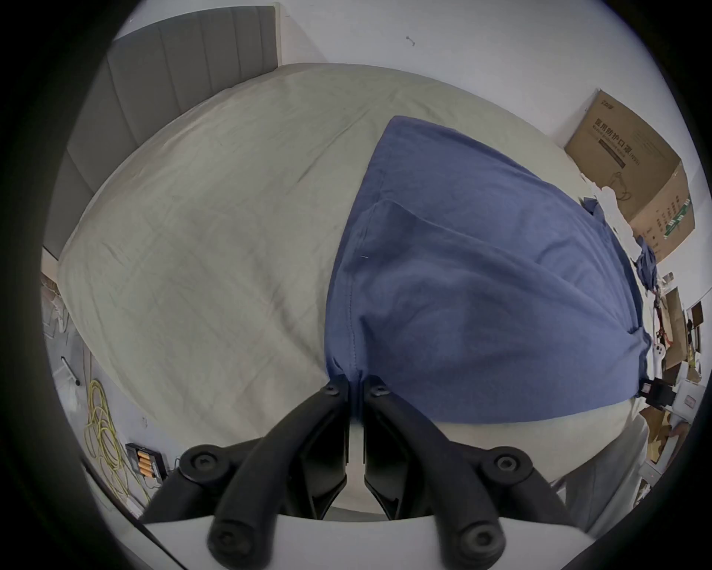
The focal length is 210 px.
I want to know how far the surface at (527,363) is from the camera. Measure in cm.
approx. 12.7 centimetres
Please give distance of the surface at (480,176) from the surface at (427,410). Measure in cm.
approx. 25.9 centimetres
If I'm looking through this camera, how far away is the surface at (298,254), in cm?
approx. 14.1 centimetres
